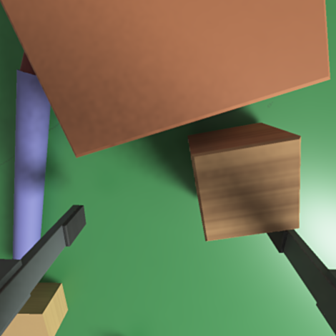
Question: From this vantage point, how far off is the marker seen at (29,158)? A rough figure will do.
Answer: Approx. 10 cm.

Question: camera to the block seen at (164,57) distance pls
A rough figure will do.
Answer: Approx. 6 cm.

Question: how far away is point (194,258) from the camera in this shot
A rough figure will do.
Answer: Approx. 13 cm.

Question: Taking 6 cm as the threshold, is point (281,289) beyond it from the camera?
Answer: Yes.

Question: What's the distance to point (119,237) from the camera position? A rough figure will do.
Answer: Approx. 13 cm.

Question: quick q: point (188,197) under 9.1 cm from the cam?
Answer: No.

